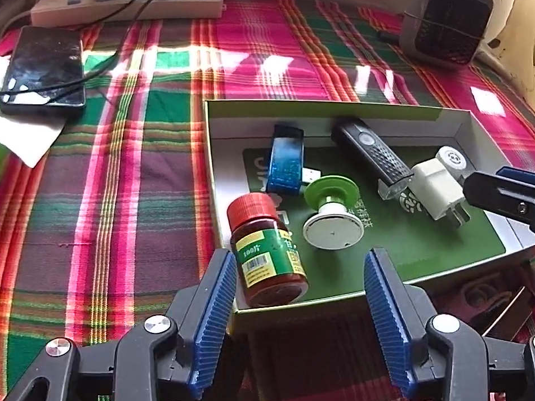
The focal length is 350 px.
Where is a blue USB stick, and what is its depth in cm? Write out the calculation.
Position in the image: (286, 165)
Opposite edges: (267, 157), (303, 161)
Size in pixels = √((303 − 267)² + (161 − 157)²) = 36 px
True size ≈ 2.4 cm
Distance = focal length × true size ÷ size in pixels = 350 × 2.4 ÷ 36 = 23.3 cm
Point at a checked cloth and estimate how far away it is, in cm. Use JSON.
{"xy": [74, 236], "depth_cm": 17.1}
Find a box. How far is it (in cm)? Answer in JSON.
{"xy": [321, 112], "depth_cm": 25.7}
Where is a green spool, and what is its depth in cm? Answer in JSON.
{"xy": [333, 210], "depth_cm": 18.5}
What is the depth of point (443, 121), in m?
0.299
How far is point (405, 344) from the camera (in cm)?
7.1
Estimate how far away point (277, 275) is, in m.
0.152
